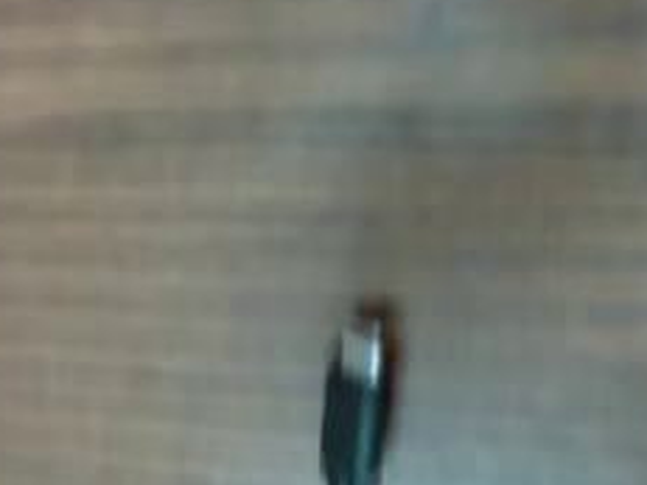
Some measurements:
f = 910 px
> How much distance separates the camera from the spot at (x=239, y=483), in millimeters?
164
> How far does the camera sit from the spot at (x=508, y=54), in millimeters?
134
> From this vantage point, how far off is the spot at (x=337, y=449), in millimeters?
155
